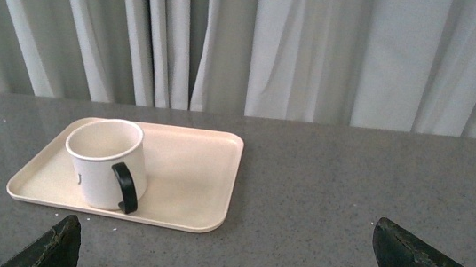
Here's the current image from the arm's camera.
The handle is, relative to the gripper in this image, on the left.
Answer: to be horizontally centred in the photo, the mug moves right.
